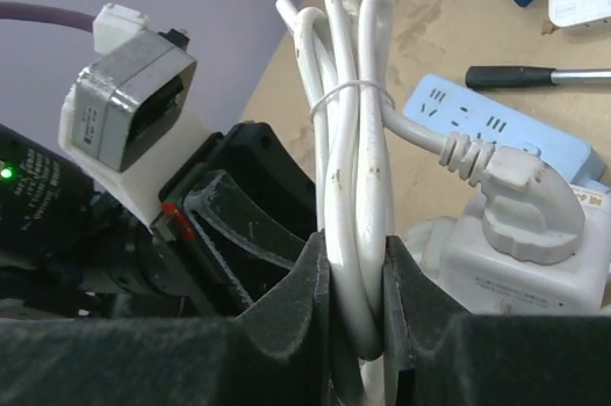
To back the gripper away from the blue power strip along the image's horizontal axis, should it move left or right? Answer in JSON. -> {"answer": "left"}
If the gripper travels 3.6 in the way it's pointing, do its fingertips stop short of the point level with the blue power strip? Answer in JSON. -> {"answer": true}
